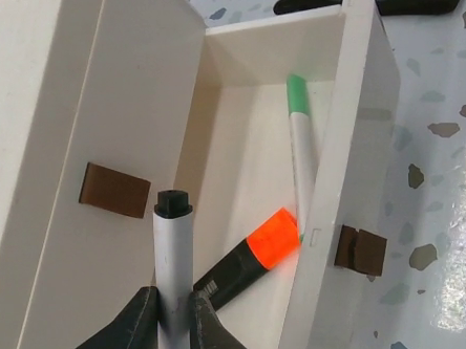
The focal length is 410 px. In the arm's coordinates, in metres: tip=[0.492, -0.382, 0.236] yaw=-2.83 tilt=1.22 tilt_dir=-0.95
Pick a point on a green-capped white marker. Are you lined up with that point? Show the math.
Green-capped white marker: at (305, 162)
Going straight down, the gripper lands at: (174, 299)
Offset right in the image ≈ 0.005 m
Offset up in the image ≈ 0.095 m
Image right, in the arm's axes = (cos(yaw), sin(yaw)) = (cos(-2.83), sin(-2.83)) = (-0.952, -0.307)
Image up, in the arm's axes = (-sin(yaw), cos(yaw)) = (0.307, -0.952)
Move = offset right × image right + offset up × image up = 0.005 × (-0.952, -0.307) + 0.095 × (0.307, -0.952) = (0.024, -0.092) m
Target = tip + move = (0.492, -0.382) + (0.024, -0.092) = (0.516, -0.474) m
Length of the move = √(0.024² + (-0.092)²) = 0.095 m
Lined up (within 0.02 m)? 0.095 ≥ 0.02, so no
